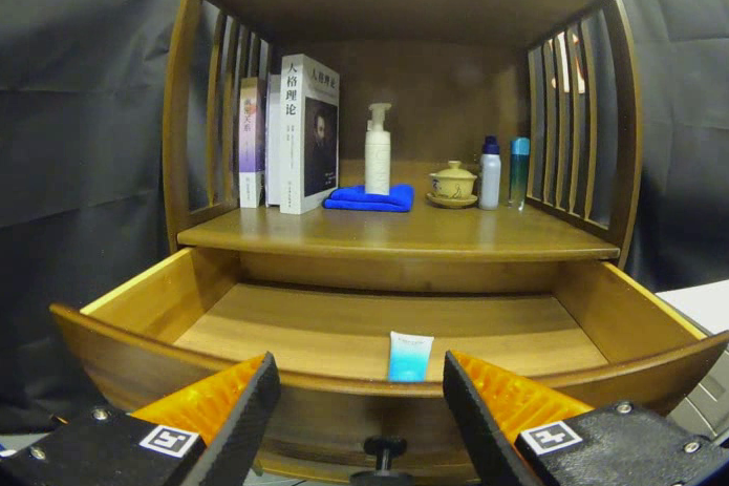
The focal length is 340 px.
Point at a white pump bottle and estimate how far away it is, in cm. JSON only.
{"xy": [378, 138], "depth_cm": 56.3}
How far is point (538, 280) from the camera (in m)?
0.448
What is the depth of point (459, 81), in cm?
62.2
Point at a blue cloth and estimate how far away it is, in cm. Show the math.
Pixel: (350, 197)
Opposite edges: (327, 198), (413, 198)
Apparent span = 413 - 327 = 86 px
Actual span: about 13.7 cm
Depth = focal length * actual span / apparent span = 340 * 13.7 / 86 = 54.2 cm
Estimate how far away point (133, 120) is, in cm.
83.0
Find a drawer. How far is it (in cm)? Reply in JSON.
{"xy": [210, 311], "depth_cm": 40.3}
